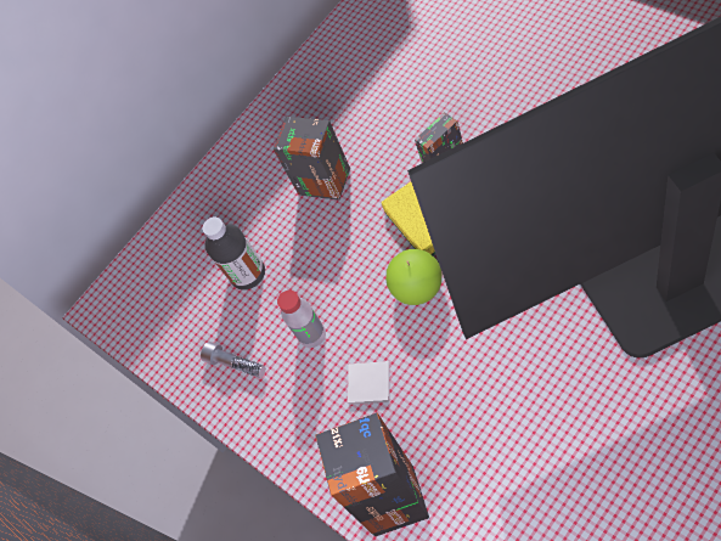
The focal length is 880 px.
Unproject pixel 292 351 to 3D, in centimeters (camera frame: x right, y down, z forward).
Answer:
(-10.0, 11.9, 129.1)

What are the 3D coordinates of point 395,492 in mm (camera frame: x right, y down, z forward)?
(40, 254, 1005)

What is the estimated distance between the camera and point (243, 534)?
2.156 meters

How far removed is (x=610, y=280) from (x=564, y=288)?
152 millimetres

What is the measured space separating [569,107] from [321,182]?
0.617 metres

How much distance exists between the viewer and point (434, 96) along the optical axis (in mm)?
1452

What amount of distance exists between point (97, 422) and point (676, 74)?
1971mm

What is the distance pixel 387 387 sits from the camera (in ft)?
4.000

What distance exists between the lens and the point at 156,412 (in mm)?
2375

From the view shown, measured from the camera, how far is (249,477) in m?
2.223

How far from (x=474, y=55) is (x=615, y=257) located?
0.537m

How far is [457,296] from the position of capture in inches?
39.43

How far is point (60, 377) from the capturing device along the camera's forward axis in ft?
8.215

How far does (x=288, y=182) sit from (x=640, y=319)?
0.594 meters

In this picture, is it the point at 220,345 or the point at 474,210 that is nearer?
the point at 474,210

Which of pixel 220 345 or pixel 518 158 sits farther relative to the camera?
pixel 220 345

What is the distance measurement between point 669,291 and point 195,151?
0.915 meters

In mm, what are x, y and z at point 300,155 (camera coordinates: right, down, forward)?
(-88, -171, 1307)

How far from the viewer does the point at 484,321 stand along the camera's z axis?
42.49 inches

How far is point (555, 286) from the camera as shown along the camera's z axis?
1.077 m
